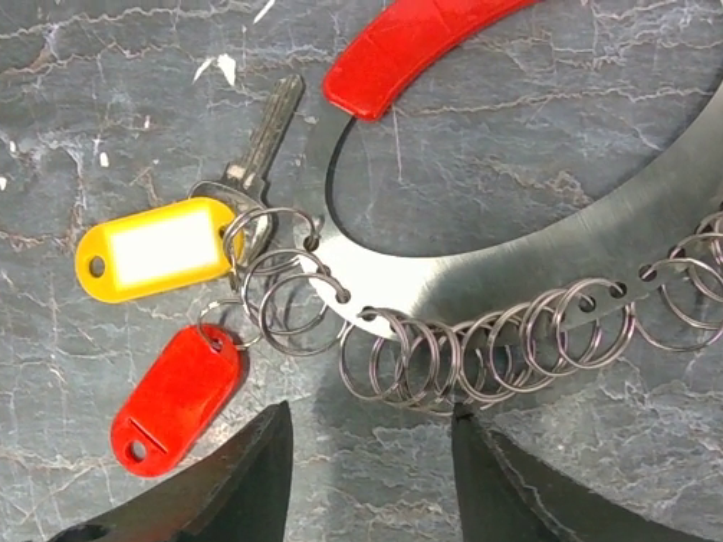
Would you disagree or agree with calling it a mistake to say the yellow-headed key at pixel x=150, y=252 is right of the gripper from the camera's view?
[A] agree
[B] disagree
A
Using clock directions with 12 straight ahead, is the red-headed key at pixel x=180, y=396 nearer 3 o'clock or 9 o'clock for someone in front of the camera facing it?
[A] 3 o'clock
[B] 9 o'clock
A
After spinning the image half a turn, is the yellow-headed key at pixel x=150, y=252 on the left-hand side?
[A] yes
[B] no
B
